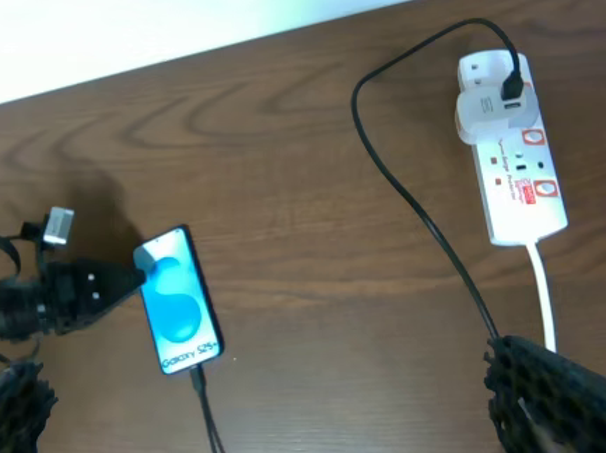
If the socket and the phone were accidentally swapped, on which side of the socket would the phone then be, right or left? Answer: Right
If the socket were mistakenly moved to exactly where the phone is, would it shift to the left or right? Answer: Left
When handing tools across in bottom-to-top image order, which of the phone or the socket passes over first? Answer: The phone
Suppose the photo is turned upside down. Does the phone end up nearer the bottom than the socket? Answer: No
